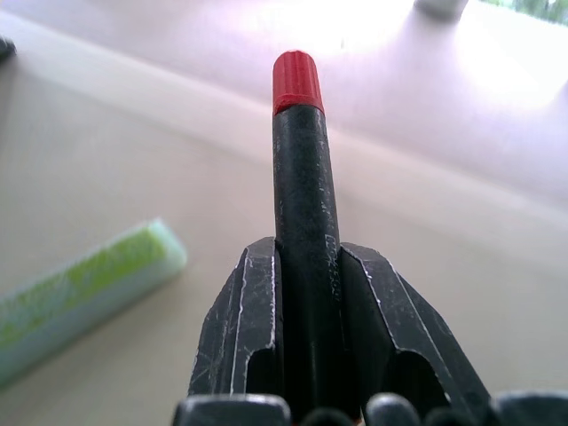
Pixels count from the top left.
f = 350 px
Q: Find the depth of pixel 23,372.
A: 4.9 inches
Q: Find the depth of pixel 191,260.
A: 6.2 inches
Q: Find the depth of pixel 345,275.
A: 3.2 inches
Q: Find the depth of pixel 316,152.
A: 4.0 inches
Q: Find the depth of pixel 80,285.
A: 5.3 inches
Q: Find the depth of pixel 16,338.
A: 4.9 inches
